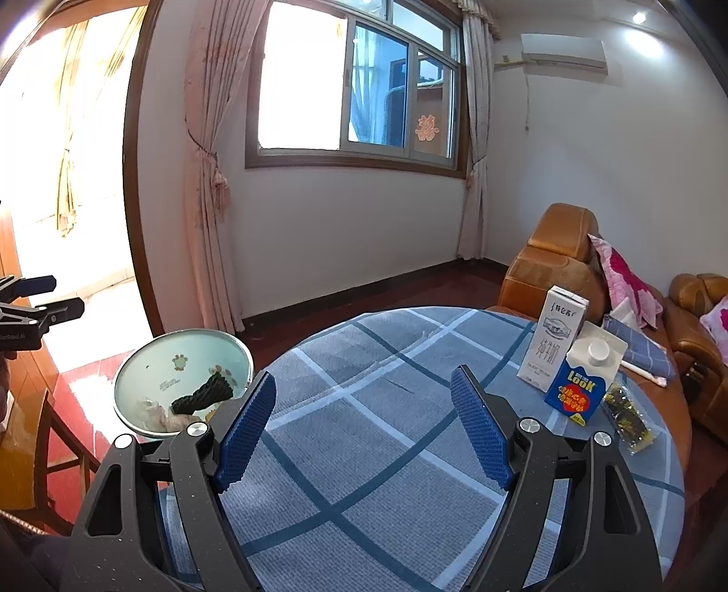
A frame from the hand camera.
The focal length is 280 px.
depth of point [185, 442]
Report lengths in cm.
6.1 cm
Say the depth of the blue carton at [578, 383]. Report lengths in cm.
25.2 cm
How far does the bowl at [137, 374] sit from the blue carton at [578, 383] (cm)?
62.2 cm
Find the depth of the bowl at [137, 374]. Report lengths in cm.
32.9 cm
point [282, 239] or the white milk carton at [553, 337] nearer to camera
the white milk carton at [553, 337]
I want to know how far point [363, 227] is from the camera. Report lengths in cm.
171.7 cm
